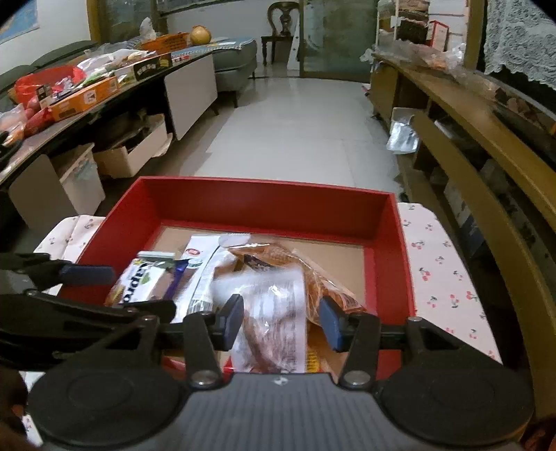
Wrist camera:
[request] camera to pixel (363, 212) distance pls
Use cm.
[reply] 25.7 centimetres
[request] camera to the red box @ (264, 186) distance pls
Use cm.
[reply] 25.6 centimetres
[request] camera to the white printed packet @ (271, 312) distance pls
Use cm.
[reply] 14.7 centimetres
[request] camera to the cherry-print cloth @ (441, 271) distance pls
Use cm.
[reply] 25.9 centimetres
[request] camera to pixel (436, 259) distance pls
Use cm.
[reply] 27.1 centimetres
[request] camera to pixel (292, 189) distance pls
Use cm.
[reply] 25.3 centimetres
